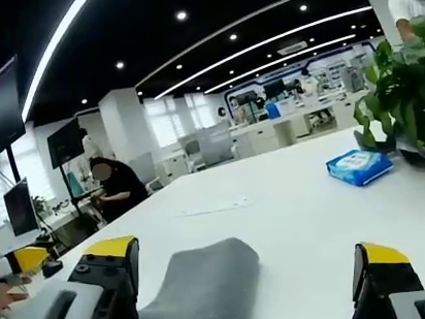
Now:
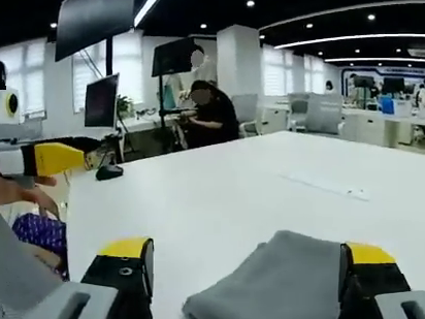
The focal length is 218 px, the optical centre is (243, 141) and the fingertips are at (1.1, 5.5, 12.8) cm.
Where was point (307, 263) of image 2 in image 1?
[197, 268]
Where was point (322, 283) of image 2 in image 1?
[209, 275]
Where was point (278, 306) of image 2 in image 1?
[184, 300]
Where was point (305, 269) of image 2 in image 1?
[196, 271]
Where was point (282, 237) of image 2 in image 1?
[175, 258]
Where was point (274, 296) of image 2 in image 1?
[181, 295]
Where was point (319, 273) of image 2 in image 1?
[205, 270]
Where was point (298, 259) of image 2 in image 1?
[190, 268]
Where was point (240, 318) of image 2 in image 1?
[163, 313]
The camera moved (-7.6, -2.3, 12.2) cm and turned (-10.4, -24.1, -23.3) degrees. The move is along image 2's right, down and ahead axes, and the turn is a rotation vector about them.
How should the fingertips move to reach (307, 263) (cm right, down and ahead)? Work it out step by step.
In image 1: (197, 268)
Lens distortion: too large to triangulate
Estimated depth ≈ 21.4 cm
Right of the camera ≈ 7.3 cm
Down from the camera ≈ 13.9 cm
From the fingertips = (right, down, depth) − fingertips = (7.3, 13.9, 21.4) − (1.1, 5.5, 12.8) = (6.2, 8.4, 8.6) cm
Between the fingers? no
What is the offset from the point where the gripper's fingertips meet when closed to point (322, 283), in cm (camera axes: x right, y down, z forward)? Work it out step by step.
In image 1: (209, 275)
Lens distortion: too large to triangulate
Estimated depth ≈ 18.5 cm
Right of the camera ≈ 8.3 cm
Down from the camera ≈ 15.0 cm
From the fingertips = (right, down, depth) − fingertips = (8.3, 15.0, 18.5) − (1.1, 5.5, 12.8) = (7.2, 9.5, 5.7) cm
Between the fingers? no
